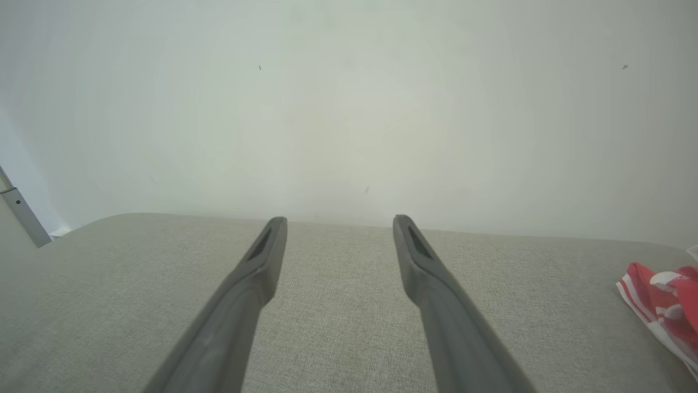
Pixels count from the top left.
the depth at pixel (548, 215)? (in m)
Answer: 0.464 metres
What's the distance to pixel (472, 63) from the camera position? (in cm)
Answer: 40.2 centimetres
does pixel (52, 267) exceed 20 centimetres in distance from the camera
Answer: Yes
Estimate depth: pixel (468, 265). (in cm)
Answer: 31.1 centimetres
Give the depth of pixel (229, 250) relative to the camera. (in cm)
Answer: 38.9 centimetres
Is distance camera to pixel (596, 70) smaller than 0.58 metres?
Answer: Yes
